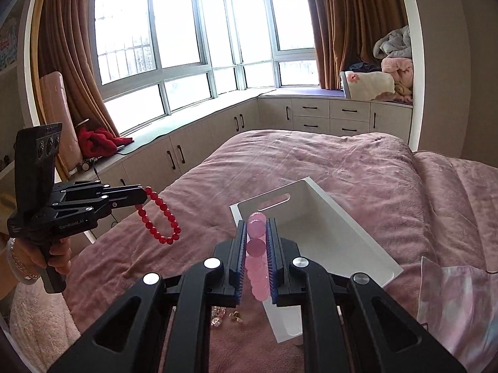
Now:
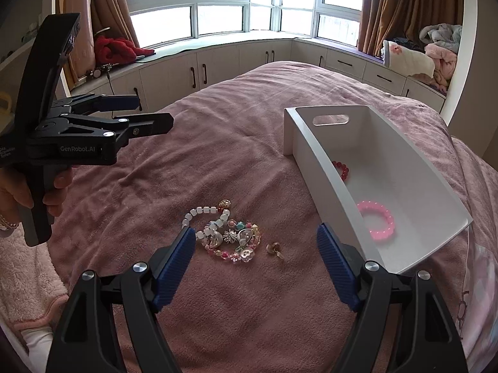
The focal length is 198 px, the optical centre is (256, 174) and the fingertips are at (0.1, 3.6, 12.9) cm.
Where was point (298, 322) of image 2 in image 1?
[255, 364]
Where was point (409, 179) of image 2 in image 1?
[345, 240]
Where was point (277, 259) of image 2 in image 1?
[237, 322]
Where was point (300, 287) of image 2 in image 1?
[255, 340]
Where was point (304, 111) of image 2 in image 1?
[244, 205]
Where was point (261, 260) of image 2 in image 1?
[226, 324]
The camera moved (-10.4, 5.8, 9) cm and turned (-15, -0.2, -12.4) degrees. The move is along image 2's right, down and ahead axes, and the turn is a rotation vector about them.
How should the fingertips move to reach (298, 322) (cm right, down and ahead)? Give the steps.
Same point in image 1: (255, 364)
Lens distortion: too large to triangulate
Depth ≈ 17.1 cm
Right of the camera ≈ 4.7 cm
Down from the camera ≈ 16.6 cm
From the fingertips = (right, down, depth) - fingertips = (4.7, 16.6, 17.1) - (0.1, 3.6, 12.9) = (4.6, 13.0, 4.2) cm
Is that point where the fingertips would close? no
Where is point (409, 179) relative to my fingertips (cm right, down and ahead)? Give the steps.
Same point in image 1: (345, 240)
Lens distortion: too large to triangulate
Depth ≈ 24.6 cm
Right of the camera ≈ 24.2 cm
Down from the camera ≈ 0.9 cm
From the fingertips = (right, down, depth) - fingertips = (24.2, 0.9, 24.6) - (0.1, 3.6, 12.9) = (24.1, -2.7, 11.7) cm
Is that point where the fingertips would close? no
